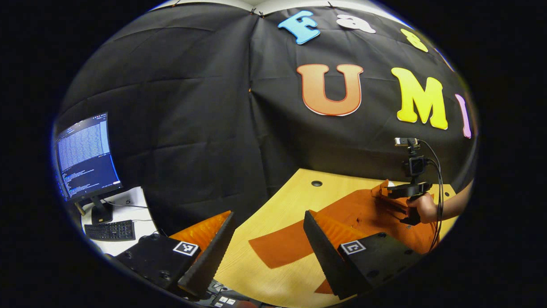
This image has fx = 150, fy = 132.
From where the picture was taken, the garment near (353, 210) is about 16.5 inches away.
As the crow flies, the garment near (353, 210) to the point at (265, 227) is 12.4 inches.
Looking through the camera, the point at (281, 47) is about 24.4 inches away.
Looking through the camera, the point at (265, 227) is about 14.8 inches away.
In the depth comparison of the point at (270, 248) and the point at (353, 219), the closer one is the point at (270, 248).
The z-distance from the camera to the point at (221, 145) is 28.0 inches.
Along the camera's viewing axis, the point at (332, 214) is 16.4 inches out.
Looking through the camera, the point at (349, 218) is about 15.0 inches away.
